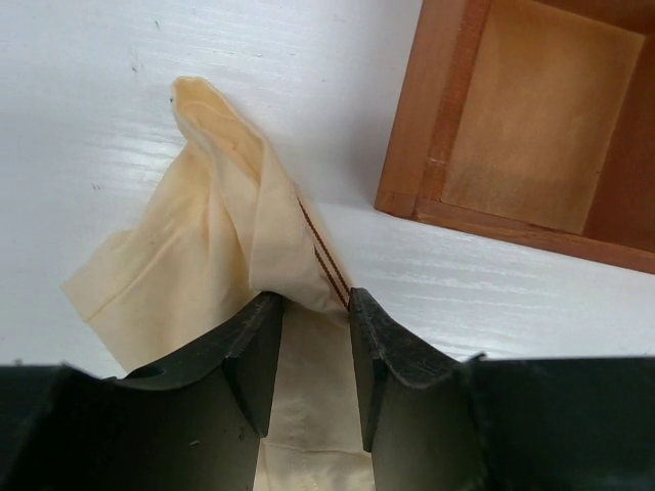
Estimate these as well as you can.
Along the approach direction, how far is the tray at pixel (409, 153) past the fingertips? The tray at pixel (409, 153) is 0.018 m ahead.
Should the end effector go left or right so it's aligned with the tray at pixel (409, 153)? Going by the photo, right.
